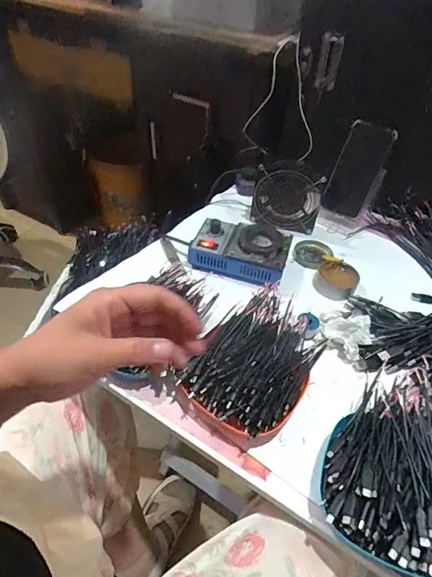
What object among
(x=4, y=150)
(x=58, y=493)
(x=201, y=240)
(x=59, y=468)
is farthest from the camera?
(x=4, y=150)

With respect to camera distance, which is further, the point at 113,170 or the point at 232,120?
the point at 113,170

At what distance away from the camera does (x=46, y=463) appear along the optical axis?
51.2 centimetres

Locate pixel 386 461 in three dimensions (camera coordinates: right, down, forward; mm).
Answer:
(163, 165, 373)

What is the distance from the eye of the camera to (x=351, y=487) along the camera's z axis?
35.6 cm

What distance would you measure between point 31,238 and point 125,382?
45.22 inches

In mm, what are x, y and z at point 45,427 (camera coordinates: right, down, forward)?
(-228, 185, 523)

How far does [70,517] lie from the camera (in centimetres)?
44.8

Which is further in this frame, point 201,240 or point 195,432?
point 201,240

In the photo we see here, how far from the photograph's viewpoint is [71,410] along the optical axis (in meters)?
0.546

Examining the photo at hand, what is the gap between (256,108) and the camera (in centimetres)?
76.4

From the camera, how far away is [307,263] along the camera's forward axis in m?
0.667

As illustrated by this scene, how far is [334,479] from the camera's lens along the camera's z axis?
1.201 ft

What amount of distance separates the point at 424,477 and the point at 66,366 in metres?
0.335

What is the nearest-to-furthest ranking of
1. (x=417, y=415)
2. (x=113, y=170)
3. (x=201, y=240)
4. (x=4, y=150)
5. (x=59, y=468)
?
(x=417, y=415) → (x=59, y=468) → (x=201, y=240) → (x=4, y=150) → (x=113, y=170)

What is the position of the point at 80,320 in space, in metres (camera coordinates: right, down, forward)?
(-0.095, 0.022, 0.275)

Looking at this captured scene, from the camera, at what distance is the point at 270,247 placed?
0.607 meters

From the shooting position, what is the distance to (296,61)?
70.1cm

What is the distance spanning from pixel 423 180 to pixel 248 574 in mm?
691

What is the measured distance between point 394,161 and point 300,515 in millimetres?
630

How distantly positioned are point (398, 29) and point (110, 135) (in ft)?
2.627

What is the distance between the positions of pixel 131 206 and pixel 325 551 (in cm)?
121.3

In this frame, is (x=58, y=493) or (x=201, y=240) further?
(x=201, y=240)
